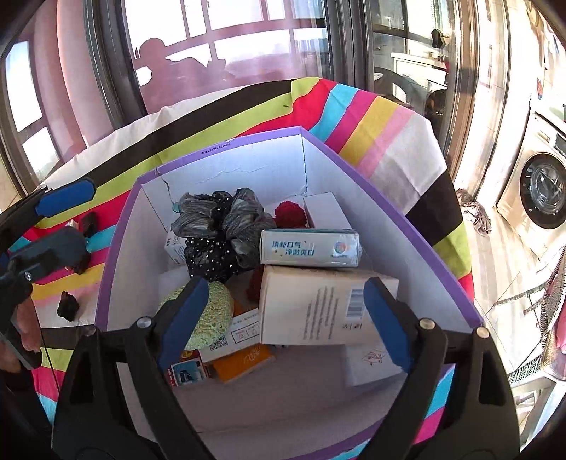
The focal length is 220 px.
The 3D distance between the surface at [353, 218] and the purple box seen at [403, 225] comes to 7.6 centimetres.
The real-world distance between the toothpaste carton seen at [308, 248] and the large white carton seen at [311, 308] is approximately 4.2 centimetres.
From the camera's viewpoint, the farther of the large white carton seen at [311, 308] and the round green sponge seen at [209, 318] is the round green sponge.
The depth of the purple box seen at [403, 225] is 14.1 centimetres.
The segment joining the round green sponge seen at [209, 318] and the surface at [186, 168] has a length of 19.9 centimetres.
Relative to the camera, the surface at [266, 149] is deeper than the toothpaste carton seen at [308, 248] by 13.7 centimetres.
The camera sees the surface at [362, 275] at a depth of 14.4 centimetres.
